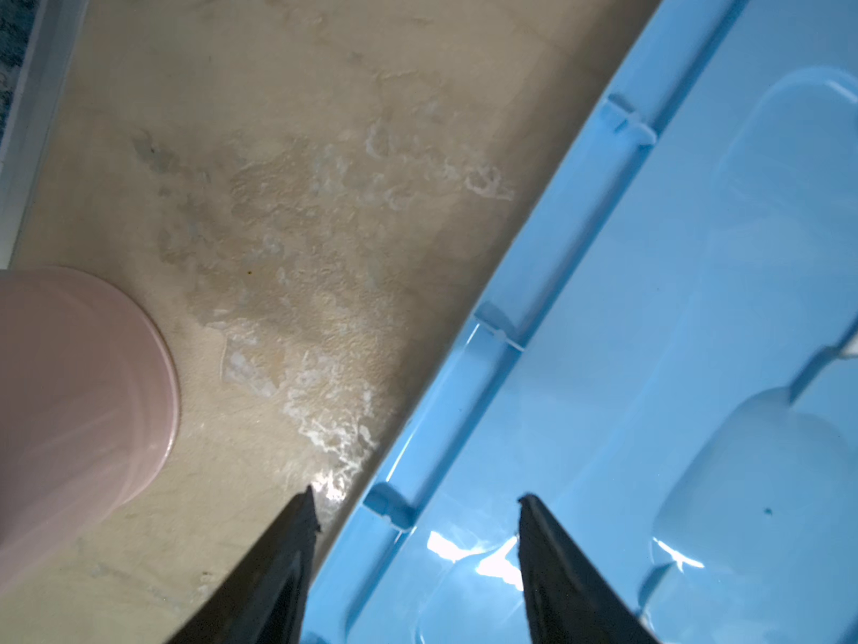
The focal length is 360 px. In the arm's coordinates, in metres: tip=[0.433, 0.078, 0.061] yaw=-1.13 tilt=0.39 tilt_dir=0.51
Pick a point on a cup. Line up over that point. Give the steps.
Cup: pixel (32, 417)
Going straight down, the gripper lands at: (415, 451)
Gap right in the picture ≈ -0.091 m
Gap up in the picture ≈ 0.027 m
Picture right, in the arm's axes = (cos(yaw), sin(yaw)) = (cos(-1.13), sin(-1.13)) = (0.427, -0.904)
Picture up, in the arm's axes = (-sin(yaw), cos(yaw)) = (0.904, 0.427)
Move = gap right × picture right + gap up × picture up = -0.091 × (0.427, -0.904) + 0.027 × (0.904, 0.427) = (-0.014, 0.094) m
New position = tip + move = (0.433, 0.078) + (-0.014, 0.094) = (0.419, 0.172) m
Length of the move = √((-0.014)² + 0.094²) = 0.095 m
Lined up to begin with (within 0.02 m)? 0.095 ≥ 0.02, so no
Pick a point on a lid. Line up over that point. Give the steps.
Lid: pixel (702, 334)
Going straight down, the gripper lands at: (415, 451)
Gap right in the picture ≈ 0.099 m
Gap up in the picture ≈ 0.041 m
Picture right, in the arm's axes = (cos(yaw), sin(yaw)) = (cos(-1.13), sin(-1.13)) = (0.427, -0.904)
Picture up, in the arm's axes = (-sin(yaw), cos(yaw)) = (0.904, 0.427)
Move = gap right × picture right + gap up × picture up = 0.099 × (0.427, -0.904) + 0.041 × (0.904, 0.427) = (0.079, -0.072) m
New position = tip + move = (0.433, 0.078) + (0.079, -0.072) = (0.512, 0.006) m
Length of the move = √(0.079² + (-0.072)²) = 0.107 m
Lined up to begin with (within 0.02 m)? 0.107 ≥ 0.02, so no
